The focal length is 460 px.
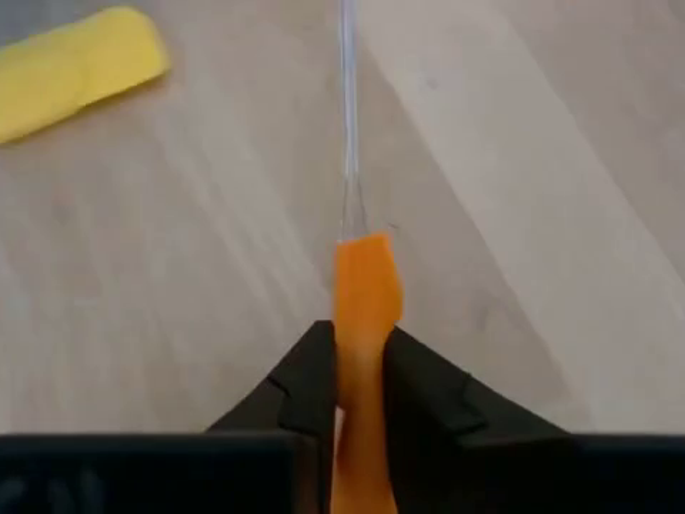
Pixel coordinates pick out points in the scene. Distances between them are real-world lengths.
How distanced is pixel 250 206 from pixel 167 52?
6.2 cm

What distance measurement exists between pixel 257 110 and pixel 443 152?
0.193 feet

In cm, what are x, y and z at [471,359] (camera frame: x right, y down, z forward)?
(3.4, 2.7, 12.8)

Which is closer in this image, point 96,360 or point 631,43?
point 96,360

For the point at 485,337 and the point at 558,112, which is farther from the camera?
the point at 558,112

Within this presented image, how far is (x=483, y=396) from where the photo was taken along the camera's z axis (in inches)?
2.78

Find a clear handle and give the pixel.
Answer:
[348, 116]

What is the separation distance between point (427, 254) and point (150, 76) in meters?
0.10

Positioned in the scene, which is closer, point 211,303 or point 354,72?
point 211,303

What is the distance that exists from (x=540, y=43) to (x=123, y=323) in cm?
15.7

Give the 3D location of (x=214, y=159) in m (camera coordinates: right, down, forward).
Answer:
(-0.039, -0.030, 0.140)

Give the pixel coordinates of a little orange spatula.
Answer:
(363, 291)

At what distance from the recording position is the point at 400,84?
0.495ft

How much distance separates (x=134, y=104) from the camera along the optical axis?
0.472 feet

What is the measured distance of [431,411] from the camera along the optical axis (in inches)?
2.61

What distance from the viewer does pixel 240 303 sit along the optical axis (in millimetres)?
129

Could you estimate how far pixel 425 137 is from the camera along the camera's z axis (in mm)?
146

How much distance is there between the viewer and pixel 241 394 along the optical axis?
0.12 meters

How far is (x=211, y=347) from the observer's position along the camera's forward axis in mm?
125
